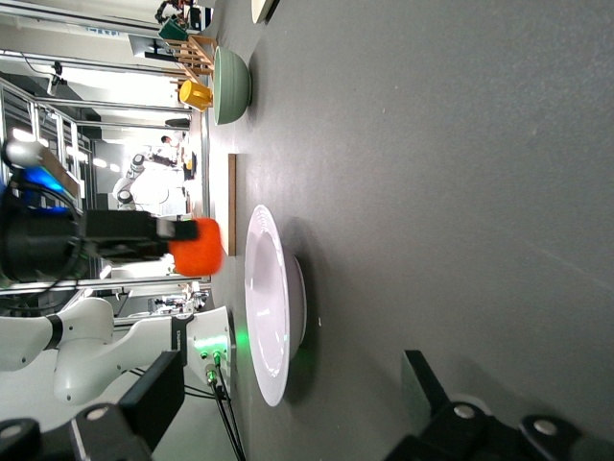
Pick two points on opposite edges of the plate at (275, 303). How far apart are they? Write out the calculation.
Actual span ≈ 17.9 cm
Edges: (271, 216), (280, 401)
Span in pixels = sqrt((280 - 271)^2 + (401 - 216)^2) = 185 px
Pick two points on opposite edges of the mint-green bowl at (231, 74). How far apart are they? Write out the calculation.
Actual span ≈ 11.5 cm
Edges: (232, 52), (232, 121)
Span in pixels = 121 - 52 = 69 px
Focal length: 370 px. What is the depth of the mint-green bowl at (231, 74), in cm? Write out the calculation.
Distance from the camera = focal length * actual span / span in pixels = 370 * 11.5 / 69 = 61.7 cm
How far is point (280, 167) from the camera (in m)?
0.476
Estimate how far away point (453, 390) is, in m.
0.177
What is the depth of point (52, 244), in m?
0.377
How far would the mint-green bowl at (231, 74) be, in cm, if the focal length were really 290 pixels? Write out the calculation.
Distance from the camera = focal length * actual span / span in pixels = 290 * 11.5 / 69 = 48.3 cm
